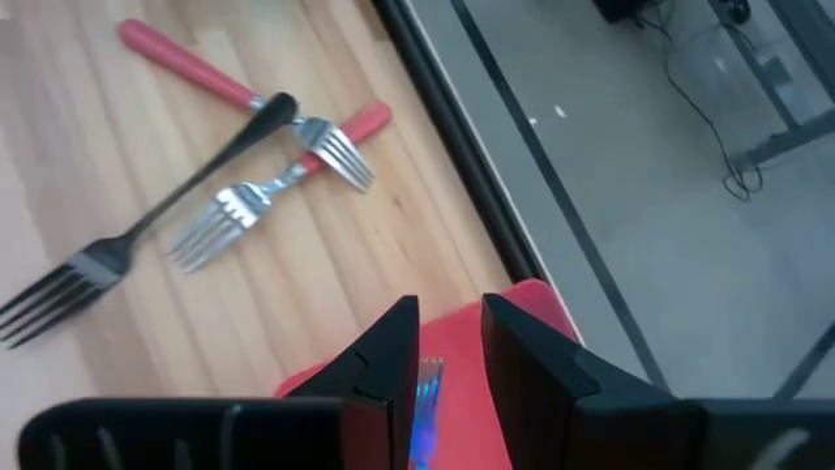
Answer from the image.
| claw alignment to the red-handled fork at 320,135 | 3 inches to the left, 1 inch up. |
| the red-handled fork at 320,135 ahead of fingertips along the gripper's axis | 8 inches. |
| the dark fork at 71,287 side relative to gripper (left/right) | Left. |
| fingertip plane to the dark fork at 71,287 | 4 inches. |
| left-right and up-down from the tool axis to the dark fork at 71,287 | It's 8 inches to the left and 2 inches down in the gripper's frame. |
